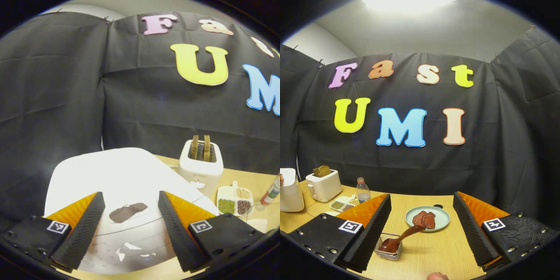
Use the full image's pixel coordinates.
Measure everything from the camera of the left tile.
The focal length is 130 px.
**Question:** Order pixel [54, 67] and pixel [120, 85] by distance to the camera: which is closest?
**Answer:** Pixel [54, 67]

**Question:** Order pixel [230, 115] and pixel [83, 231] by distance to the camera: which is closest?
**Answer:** Pixel [83, 231]

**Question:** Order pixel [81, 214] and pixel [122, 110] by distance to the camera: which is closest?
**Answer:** Pixel [81, 214]

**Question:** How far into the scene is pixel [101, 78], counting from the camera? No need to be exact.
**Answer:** About 625 mm

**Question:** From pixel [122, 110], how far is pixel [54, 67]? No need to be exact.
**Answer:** About 451 mm

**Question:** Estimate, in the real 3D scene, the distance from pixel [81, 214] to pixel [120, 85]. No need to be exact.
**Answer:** About 694 mm

